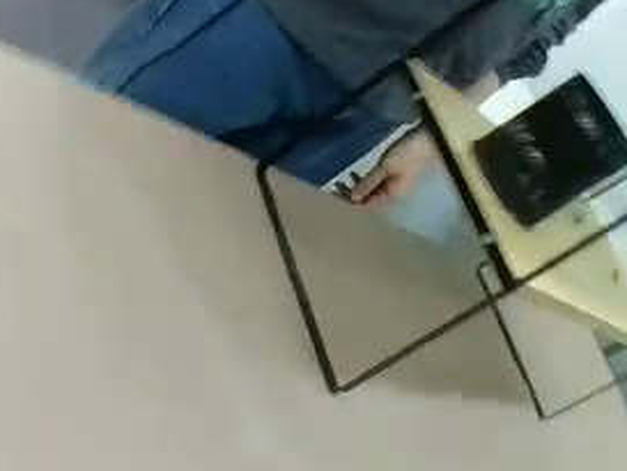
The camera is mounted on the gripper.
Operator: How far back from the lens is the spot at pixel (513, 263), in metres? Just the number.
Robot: 0.542
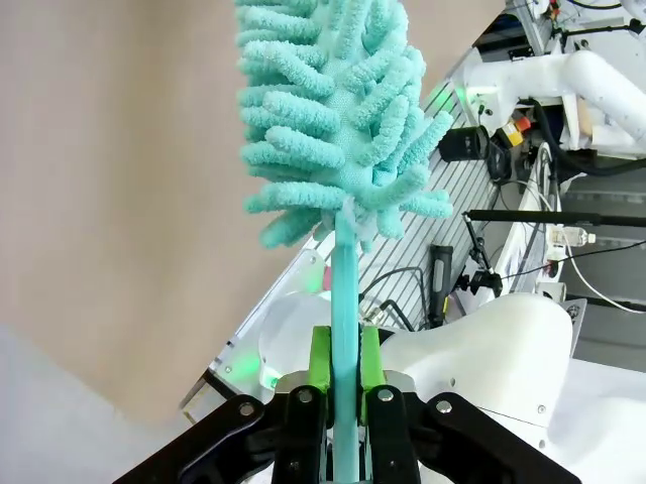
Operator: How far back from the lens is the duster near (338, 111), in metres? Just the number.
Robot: 0.115
